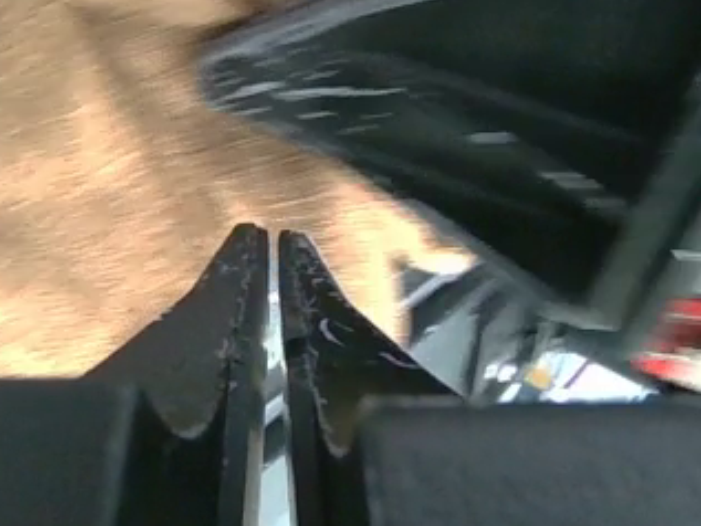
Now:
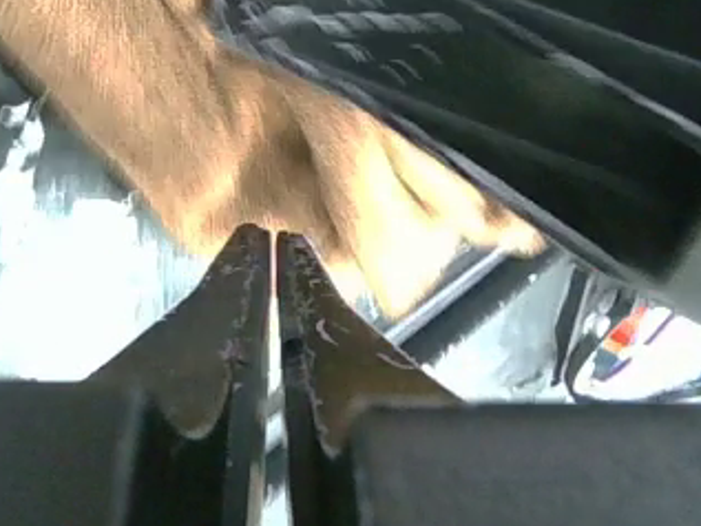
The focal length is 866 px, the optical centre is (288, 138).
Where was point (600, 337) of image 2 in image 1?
[507, 380]
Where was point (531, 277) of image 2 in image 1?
[430, 330]
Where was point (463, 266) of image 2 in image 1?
hidden
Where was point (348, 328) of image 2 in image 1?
on the gripper
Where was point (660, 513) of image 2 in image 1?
on the gripper
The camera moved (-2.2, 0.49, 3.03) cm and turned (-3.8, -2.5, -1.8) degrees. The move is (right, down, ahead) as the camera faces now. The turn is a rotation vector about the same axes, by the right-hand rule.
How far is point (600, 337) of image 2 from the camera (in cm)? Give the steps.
Match in image 1: (507, 380)
Lens distortion: small
With the camera's turn undone = (507, 380) rotated by (3.8, 2.5, 1.8) degrees = (537, 329)
Parallax in x = 537 - 600 = -63 px
Pixels from centre = 537 - 288 = 249 px
Depth = (focal length * move right - pixels from centre * move ahead) / parallax = (866 * (-2.2) - 249 * 3.03) / (-63) = (-1905.2 - 754.47) / (-63) = -2659.67 / (-63) = 42.2 cm
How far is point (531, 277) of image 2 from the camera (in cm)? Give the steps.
Match in image 1: (430, 330)
Lens distortion: small
With the camera's turn undone = (430, 330) rotated by (3.8, 2.5, 1.8) degrees = (462, 277)
Parallax in x = 462 - 531 = -69 px
Pixels from centre = 462 - 288 = 174 px
Depth = (focal length * move right - pixels from centre * move ahead) / parallax = (866 * (-2.2) - 174 * 3.03) / (-69) = (-1905.2 - 527.22) / (-69) = -2432.42 / (-69) = 35.3 cm
